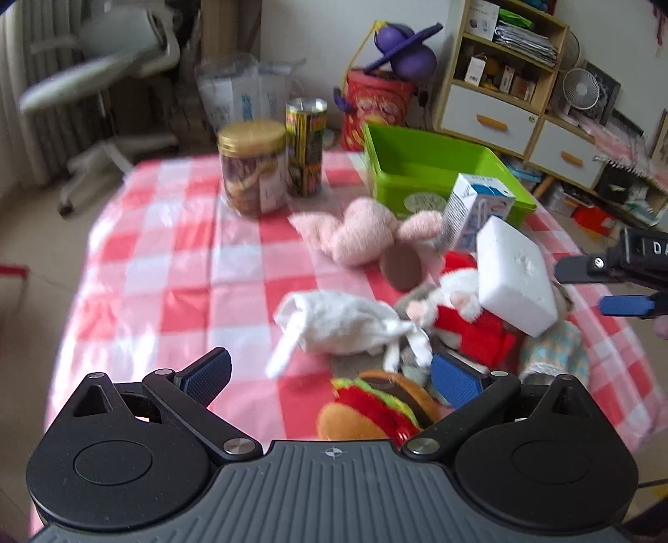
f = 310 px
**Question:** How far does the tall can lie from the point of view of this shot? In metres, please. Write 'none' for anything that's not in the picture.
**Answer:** 0.371 m

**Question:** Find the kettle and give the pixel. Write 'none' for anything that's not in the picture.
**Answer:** none

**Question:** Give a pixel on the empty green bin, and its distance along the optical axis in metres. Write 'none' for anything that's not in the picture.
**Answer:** [421, 167], 0.535 m

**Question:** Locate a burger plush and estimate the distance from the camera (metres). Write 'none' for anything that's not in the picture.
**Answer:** [376, 409], 0.166 m

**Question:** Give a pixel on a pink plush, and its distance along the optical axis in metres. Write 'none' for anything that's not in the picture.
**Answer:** [359, 234], 0.312 m

